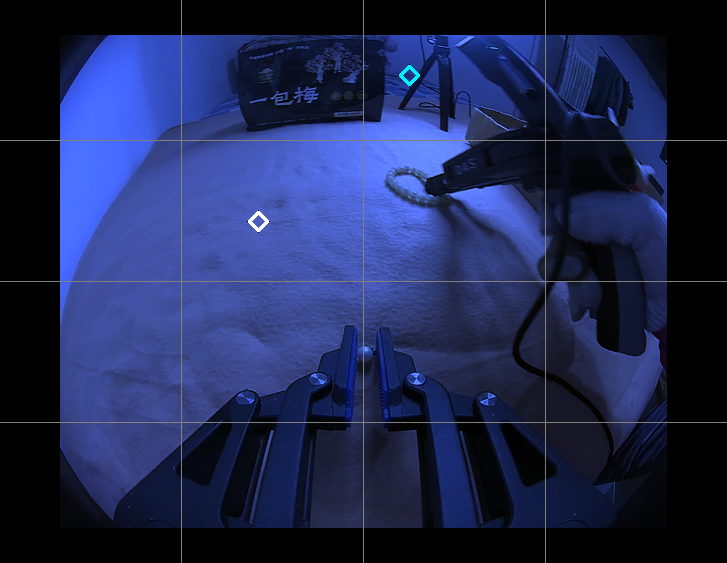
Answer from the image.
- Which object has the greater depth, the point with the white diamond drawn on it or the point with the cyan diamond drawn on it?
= point with the cyan diamond drawn on it
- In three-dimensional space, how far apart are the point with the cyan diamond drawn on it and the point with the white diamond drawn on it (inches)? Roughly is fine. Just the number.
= 59
